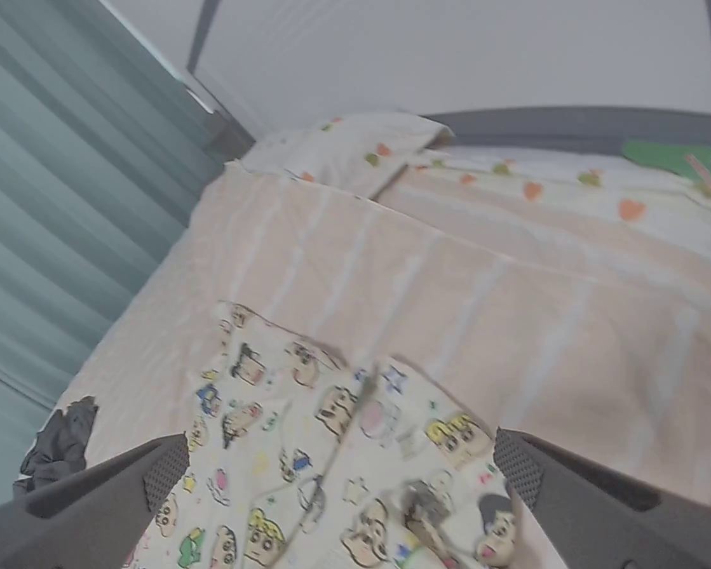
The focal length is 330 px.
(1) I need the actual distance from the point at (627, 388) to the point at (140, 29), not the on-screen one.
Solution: 70.0 in
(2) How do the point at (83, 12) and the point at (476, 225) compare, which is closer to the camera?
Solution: the point at (476, 225)
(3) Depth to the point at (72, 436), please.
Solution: 24.1 in
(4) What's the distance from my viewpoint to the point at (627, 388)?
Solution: 6.4 in
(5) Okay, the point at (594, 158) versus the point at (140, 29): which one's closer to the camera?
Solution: the point at (594, 158)
